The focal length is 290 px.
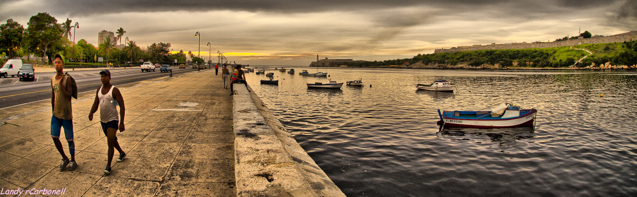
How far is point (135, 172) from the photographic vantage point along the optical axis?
17.4 feet

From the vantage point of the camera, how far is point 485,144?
14.5 meters

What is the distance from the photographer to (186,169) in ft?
18.3

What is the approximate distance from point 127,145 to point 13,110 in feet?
27.2

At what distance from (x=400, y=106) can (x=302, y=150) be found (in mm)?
20038

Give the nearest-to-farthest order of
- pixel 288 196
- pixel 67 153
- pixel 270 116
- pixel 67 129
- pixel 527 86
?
1. pixel 288 196
2. pixel 67 129
3. pixel 67 153
4. pixel 270 116
5. pixel 527 86

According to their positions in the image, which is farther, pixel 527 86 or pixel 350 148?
pixel 527 86

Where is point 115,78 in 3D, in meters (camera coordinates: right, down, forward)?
(-23.15, -2.31, 33.34)

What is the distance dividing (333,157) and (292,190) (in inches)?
292

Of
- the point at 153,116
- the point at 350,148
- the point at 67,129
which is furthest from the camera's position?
the point at 350,148

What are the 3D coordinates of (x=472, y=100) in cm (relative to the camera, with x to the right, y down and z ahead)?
(1806, 28, 3434)

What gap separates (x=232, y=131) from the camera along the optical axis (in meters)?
8.85

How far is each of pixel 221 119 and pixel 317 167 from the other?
14.3ft

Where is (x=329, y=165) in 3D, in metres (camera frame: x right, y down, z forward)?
(0.41, 2.41, 10.48)

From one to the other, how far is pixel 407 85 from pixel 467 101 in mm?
28252

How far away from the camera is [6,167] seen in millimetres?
5406

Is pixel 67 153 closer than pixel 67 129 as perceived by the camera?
No

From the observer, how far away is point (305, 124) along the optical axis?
1844 cm

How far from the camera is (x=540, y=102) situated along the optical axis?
31688mm

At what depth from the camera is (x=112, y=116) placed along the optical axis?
17.0 feet

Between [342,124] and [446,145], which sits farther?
[342,124]

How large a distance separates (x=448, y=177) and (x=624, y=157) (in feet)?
30.8

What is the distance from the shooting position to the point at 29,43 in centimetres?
7038
